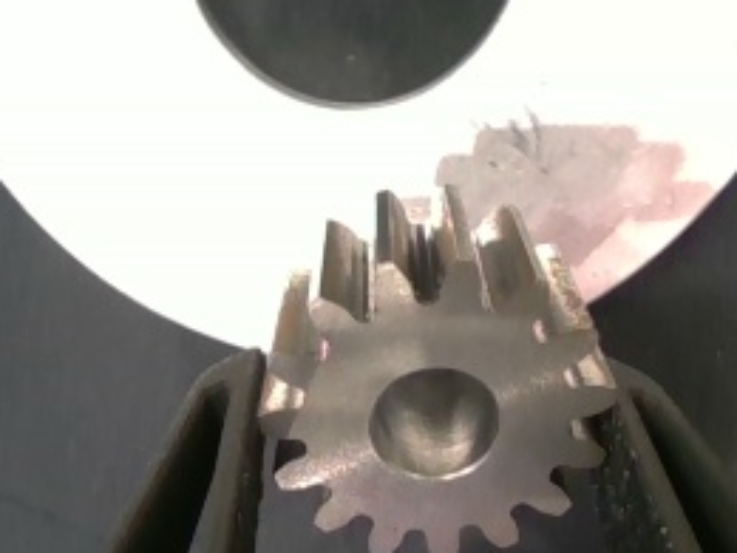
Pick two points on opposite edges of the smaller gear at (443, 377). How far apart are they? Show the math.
Physical span ≈ 3.9 cm
Endpoints: (277, 345), (605, 410)
Span in the image = √((605 − 277)² + (410 − 345)²) = 334 px
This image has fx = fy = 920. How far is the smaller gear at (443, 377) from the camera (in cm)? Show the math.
Distance = focal length × physical span ÷ span in the image = 920 × 3.9 ÷ 334 = 10.7 cm
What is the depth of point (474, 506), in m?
0.117
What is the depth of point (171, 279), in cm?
15.6
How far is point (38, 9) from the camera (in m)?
0.138
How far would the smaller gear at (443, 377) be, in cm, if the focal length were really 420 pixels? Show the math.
Distance = focal length × physical span ÷ span in the image = 420 × 3.9 ÷ 334 = 4.9 cm
